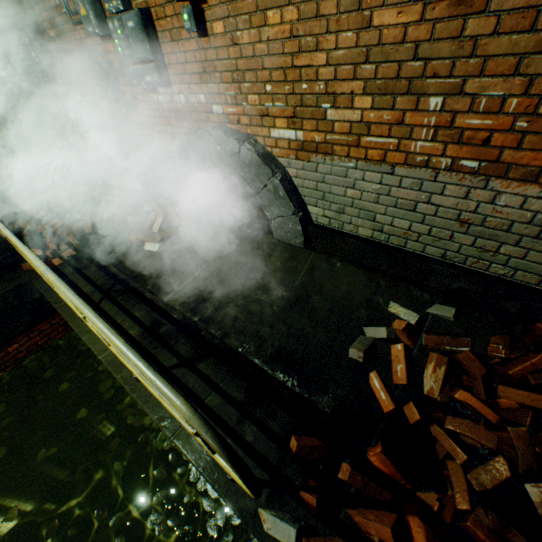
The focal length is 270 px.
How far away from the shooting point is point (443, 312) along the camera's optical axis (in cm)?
225

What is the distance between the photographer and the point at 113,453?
6.20 metres

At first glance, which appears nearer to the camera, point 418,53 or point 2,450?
point 418,53

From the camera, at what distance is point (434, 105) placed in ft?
5.84

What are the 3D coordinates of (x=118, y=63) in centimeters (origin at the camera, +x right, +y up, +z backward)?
(-199, 272, -355)

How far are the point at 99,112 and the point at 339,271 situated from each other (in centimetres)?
488

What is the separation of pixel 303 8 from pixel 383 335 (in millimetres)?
2529

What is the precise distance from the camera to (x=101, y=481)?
5.92m

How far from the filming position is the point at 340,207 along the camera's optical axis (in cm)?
269

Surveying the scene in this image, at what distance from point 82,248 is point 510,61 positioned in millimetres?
5314

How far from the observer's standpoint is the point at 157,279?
11.4ft

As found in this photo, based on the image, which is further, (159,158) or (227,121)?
(159,158)

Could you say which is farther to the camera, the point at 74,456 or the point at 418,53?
the point at 74,456

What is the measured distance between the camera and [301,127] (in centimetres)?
246

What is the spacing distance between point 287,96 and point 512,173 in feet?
5.85

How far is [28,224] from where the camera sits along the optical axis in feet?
15.9

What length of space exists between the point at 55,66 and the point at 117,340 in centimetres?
596

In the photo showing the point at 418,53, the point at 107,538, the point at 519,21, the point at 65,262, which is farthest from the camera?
the point at 107,538

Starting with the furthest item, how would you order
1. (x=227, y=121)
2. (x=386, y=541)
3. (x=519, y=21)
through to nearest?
(x=227, y=121) > (x=386, y=541) > (x=519, y=21)

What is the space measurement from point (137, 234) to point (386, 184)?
3.60 meters

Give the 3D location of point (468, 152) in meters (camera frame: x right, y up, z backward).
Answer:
(1.32, 0.79, -1.81)

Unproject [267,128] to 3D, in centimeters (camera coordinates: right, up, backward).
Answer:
(-4, 142, -269)

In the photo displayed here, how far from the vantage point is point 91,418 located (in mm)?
5750
